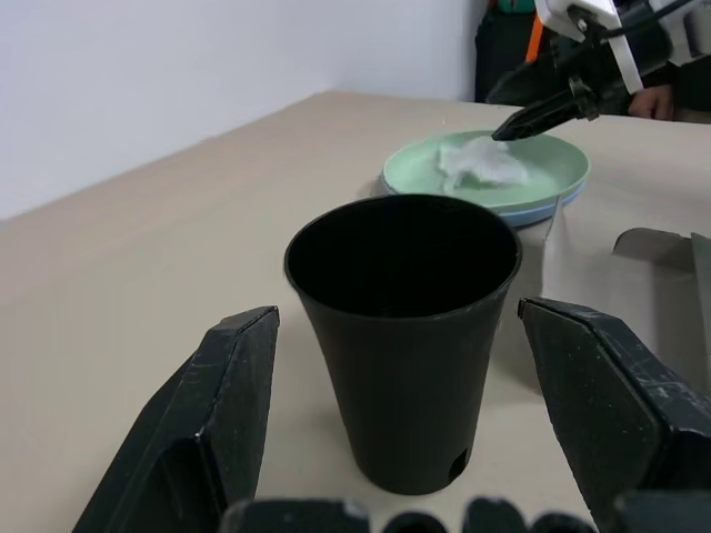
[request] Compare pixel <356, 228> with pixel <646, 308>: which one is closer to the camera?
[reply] pixel <356, 228>
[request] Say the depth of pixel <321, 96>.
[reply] 76.5 centimeters
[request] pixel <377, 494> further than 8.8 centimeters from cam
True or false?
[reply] true
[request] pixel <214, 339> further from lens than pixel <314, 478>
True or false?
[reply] false
